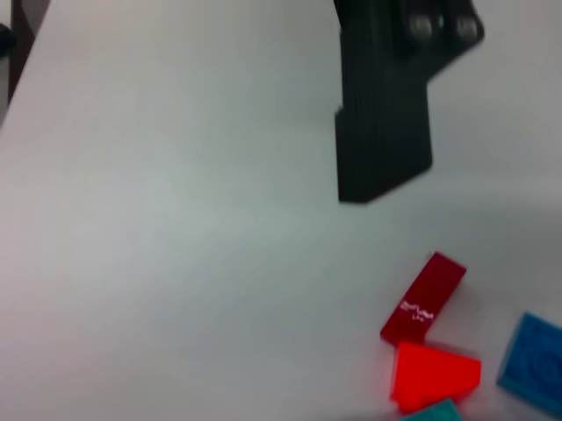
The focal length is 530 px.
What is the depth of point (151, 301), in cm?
23.7
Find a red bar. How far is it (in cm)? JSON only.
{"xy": [424, 297], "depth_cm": 22.4}
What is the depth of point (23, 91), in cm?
31.4
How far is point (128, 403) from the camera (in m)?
0.212
